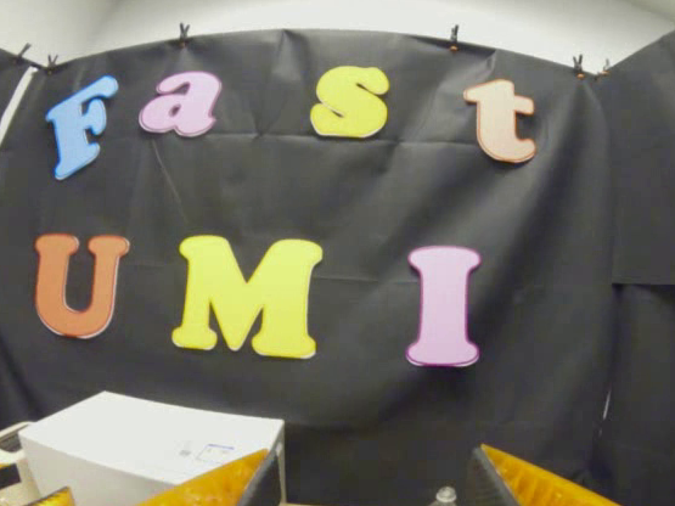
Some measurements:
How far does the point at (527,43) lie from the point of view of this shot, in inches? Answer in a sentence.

The estimated depth of the point at (527,43) from the camera is 38.0 in.

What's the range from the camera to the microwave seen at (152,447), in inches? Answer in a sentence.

From where the picture was taken, the microwave seen at (152,447) is about 19.2 in away.

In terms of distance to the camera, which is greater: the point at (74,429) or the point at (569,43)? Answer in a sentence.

Between the point at (569,43) and the point at (74,429), the one that lies farther from the camera is the point at (569,43).

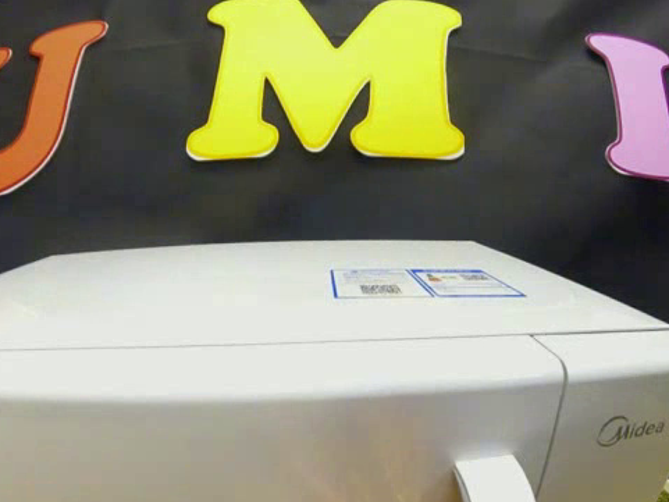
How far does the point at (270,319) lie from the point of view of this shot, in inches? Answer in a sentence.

The estimated depth of the point at (270,319) from the camera is 6.0 in.

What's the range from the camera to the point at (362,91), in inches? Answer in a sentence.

From where the picture was taken, the point at (362,91) is about 22.1 in away.

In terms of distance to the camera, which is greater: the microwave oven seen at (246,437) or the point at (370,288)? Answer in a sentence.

Between the point at (370,288) and the microwave oven seen at (246,437), the one that lies farther from the camera is the point at (370,288).

